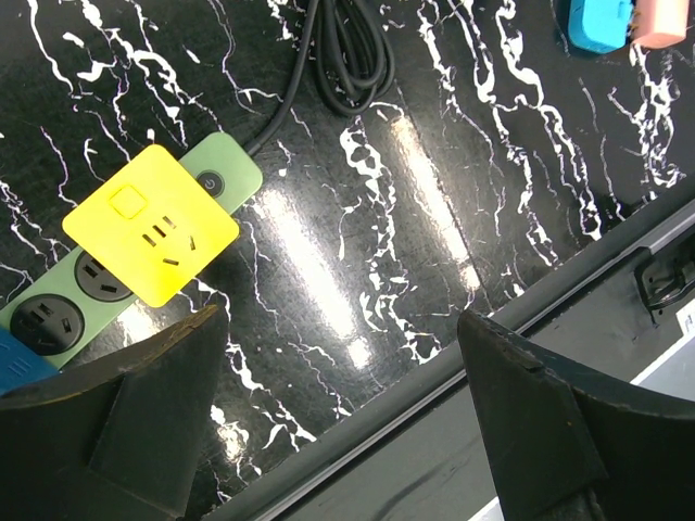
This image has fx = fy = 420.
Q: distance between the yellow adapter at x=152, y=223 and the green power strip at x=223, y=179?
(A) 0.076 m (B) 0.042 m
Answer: (A) 0.076 m
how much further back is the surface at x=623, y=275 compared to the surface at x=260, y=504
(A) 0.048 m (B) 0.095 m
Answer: (B) 0.095 m
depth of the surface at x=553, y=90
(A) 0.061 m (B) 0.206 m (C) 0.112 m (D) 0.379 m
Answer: (D) 0.379 m
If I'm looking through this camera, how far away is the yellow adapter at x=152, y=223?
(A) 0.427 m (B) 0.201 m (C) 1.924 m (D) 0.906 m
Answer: (B) 0.201 m
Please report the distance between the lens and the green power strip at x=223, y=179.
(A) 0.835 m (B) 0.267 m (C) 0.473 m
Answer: (B) 0.267 m
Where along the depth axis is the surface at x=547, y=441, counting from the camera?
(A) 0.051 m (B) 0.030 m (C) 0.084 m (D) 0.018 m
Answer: (C) 0.084 m
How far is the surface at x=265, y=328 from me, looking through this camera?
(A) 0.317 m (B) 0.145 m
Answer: (A) 0.317 m
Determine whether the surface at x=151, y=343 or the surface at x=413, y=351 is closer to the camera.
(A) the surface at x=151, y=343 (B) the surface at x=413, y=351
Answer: (A) the surface at x=151, y=343
